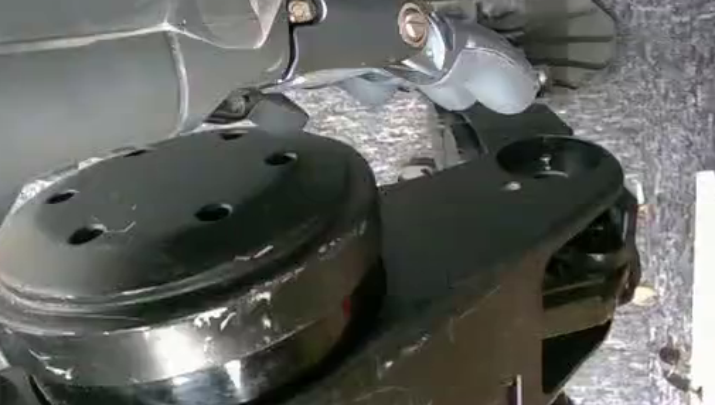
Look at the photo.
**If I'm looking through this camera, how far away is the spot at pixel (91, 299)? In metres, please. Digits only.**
0.148

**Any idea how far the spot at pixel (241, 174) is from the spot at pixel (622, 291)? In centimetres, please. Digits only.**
18.2

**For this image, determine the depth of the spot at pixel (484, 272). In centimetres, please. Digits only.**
21.2

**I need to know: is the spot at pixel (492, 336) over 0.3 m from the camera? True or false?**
false

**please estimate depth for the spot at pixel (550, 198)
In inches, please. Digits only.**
10.0

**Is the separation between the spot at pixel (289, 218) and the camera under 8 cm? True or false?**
false

